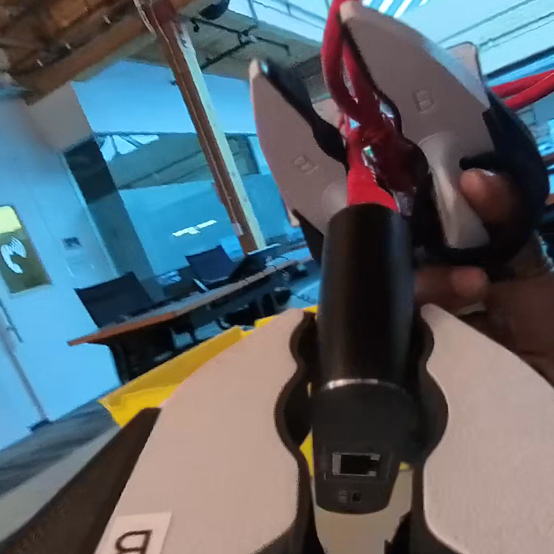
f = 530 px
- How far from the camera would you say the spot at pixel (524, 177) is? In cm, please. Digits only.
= 17.4
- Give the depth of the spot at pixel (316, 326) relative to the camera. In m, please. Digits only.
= 0.121
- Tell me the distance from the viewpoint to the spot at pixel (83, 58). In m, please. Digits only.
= 5.627
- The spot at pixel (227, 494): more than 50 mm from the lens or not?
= Yes
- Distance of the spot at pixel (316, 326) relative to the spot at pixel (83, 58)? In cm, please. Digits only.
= 605.5
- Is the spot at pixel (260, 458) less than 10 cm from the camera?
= Yes
